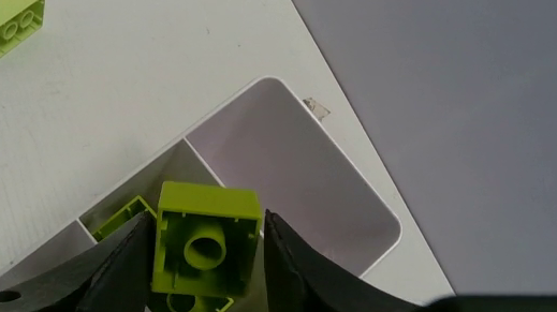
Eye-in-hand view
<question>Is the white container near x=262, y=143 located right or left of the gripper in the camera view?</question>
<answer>Right</answer>
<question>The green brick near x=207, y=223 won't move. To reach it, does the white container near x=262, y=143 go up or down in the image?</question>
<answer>Down</answer>
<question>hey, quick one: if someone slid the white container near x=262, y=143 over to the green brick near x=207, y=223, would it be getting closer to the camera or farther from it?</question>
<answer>Closer</answer>
